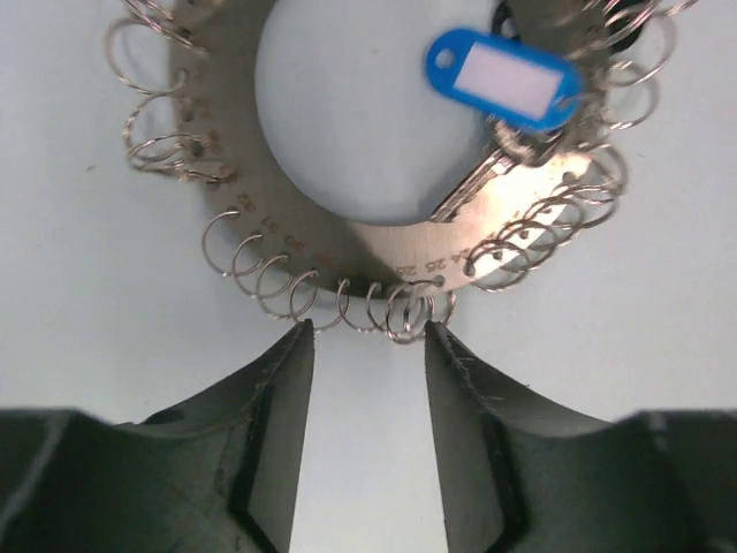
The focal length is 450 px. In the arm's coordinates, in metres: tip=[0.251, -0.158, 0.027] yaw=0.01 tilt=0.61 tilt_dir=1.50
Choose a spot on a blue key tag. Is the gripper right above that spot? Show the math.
Blue key tag: pixel (527, 86)
Spot straight below the gripper: (366, 326)
Gap right in the image ≈ 0.047 m
Gap up in the image ≈ 0.076 m
Image right, in the arm's axes = (cos(yaw), sin(yaw)) = (cos(0.01), sin(0.01)) = (1.000, 0.010)
Image up, in the arm's axes = (-sin(yaw), cos(yaw)) = (-0.010, 1.000)
Move = gap right × image right + gap up × image up = 0.047 × (1.000, 0.010) + 0.076 × (-0.010, 1.000) = (0.046, 0.076) m
Goal = tip + move = (0.251, -0.158) + (0.046, 0.076) = (0.297, -0.082) m
Distance to move = √(0.046² + 0.076²) = 0.089 m
Lined up (within 0.02 m)? 0.089 ≥ 0.02, so no
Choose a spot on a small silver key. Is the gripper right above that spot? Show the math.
Small silver key: pixel (498, 164)
Spot straight below the gripper: (366, 326)
Gap right in the image ≈ 0.041 m
Gap up in the image ≈ 0.054 m
Image right, in the arm's axes = (cos(yaw), sin(yaw)) = (cos(0.01), sin(0.01)) = (1.000, 0.010)
Image up, in the arm's axes = (-sin(yaw), cos(yaw)) = (-0.010, 1.000)
Move = gap right × image right + gap up × image up = 0.041 × (1.000, 0.010) + 0.054 × (-0.010, 1.000) = (0.040, 0.054) m
Goal = tip + move = (0.251, -0.158) + (0.040, 0.054) = (0.291, -0.104) m
Distance to move = √(0.040² + 0.054²) = 0.067 m
Lined up (within 0.02 m)? 0.067 ≥ 0.02, so no
